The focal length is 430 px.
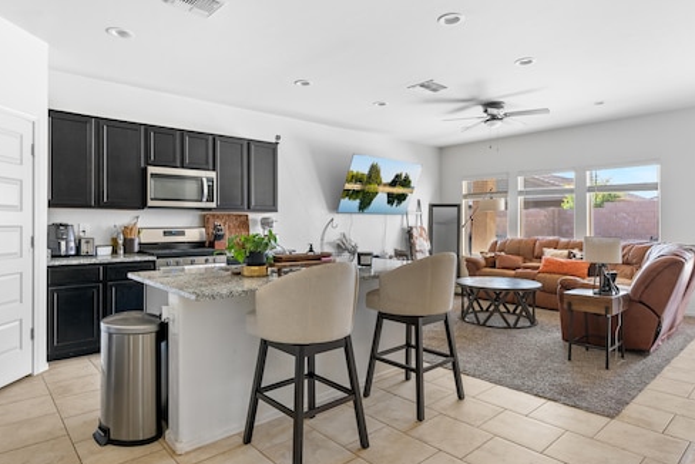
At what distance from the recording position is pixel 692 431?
8.83 ft

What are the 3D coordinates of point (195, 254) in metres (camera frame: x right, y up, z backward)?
(-1.72, -0.25, -4.86)

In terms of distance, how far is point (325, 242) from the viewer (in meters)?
6.84

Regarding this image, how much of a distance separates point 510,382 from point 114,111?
471cm

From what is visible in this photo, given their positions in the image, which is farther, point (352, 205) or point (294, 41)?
point (352, 205)

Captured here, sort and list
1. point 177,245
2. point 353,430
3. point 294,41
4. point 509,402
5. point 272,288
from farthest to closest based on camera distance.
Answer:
1. point 177,245
2. point 294,41
3. point 509,402
4. point 353,430
5. point 272,288

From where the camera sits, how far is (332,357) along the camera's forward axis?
3.01m

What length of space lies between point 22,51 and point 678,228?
7.68 metres

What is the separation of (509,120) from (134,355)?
19.4ft

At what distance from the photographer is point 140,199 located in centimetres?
453

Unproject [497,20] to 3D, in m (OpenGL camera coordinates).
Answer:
(1.11, 1.57, -3.27)

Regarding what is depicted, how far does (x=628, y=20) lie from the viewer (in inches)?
131

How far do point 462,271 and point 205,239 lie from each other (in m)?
4.17

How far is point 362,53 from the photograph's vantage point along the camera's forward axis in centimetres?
391

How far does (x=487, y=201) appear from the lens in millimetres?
7286

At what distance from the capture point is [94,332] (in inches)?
156

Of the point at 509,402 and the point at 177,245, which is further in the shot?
the point at 177,245

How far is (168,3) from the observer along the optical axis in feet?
9.69

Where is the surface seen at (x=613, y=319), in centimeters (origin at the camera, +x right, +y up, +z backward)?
(249, -82, -418)

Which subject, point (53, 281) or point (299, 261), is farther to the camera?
point (53, 281)

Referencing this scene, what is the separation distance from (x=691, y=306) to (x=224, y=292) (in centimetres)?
651

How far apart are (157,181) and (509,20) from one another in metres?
3.66

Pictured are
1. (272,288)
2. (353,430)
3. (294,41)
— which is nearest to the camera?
(272,288)
